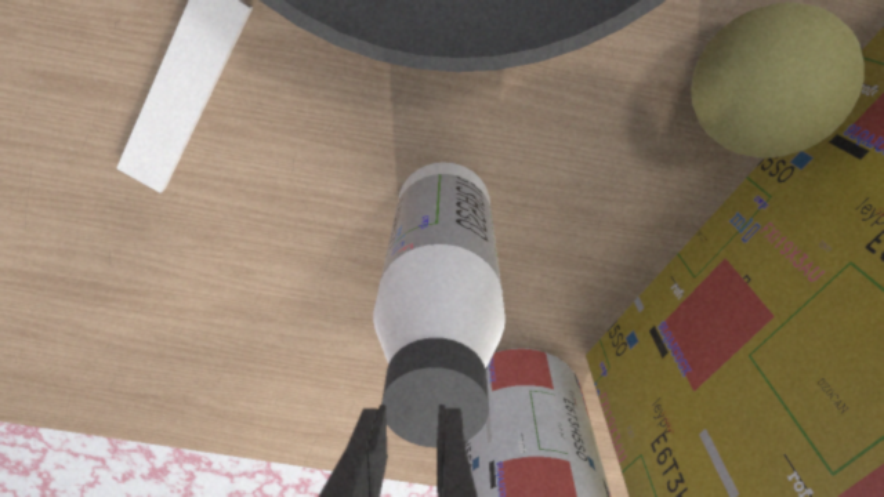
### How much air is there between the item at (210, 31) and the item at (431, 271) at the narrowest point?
Around 9.4 centimetres.

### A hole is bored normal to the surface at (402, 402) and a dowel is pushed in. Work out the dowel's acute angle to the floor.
Around 90°.

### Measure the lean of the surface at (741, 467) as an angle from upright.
Around 0°.

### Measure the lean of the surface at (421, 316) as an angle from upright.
Around 19°.

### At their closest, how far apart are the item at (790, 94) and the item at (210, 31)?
Around 18.0 centimetres.

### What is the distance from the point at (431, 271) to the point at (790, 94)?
Around 13.6 centimetres.

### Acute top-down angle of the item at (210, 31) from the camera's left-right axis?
Around 56°.

